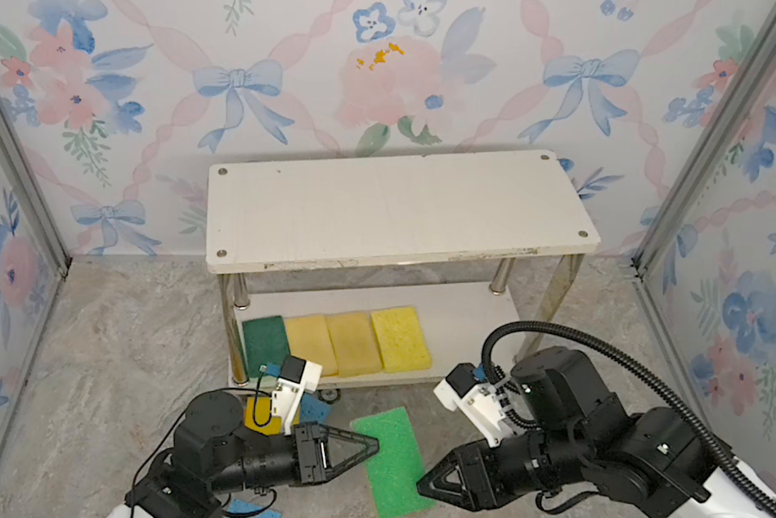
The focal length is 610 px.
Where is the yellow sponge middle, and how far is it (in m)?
(356, 352), 0.990 m
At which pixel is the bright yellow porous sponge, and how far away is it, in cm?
(402, 345), 100.3 cm
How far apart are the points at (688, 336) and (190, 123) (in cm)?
97.4
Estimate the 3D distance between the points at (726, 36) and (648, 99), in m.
0.13
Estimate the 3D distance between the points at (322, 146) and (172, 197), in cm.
29.7
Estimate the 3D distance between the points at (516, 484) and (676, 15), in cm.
75.8
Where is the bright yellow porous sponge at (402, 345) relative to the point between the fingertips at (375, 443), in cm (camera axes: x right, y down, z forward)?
7.2, -10.3, 29.6
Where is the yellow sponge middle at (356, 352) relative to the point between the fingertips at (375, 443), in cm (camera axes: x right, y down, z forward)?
-0.5, -9.3, 28.3
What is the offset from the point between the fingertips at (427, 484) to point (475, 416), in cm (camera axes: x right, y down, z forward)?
4.1, -8.4, -5.2
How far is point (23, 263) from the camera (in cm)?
114.5
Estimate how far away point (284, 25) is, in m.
0.92
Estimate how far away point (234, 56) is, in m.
0.95
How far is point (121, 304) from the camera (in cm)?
115.7
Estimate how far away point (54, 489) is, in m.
0.93
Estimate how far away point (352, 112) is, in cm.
103.2
